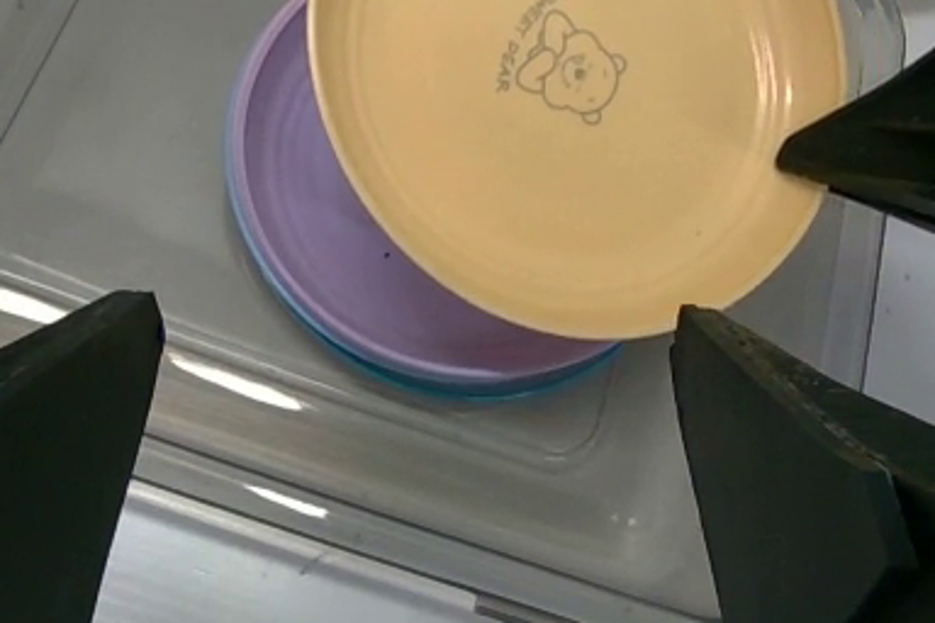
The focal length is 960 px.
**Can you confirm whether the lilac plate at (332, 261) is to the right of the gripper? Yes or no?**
No

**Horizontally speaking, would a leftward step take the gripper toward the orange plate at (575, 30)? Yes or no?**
No

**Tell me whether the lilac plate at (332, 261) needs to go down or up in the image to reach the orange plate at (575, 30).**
up

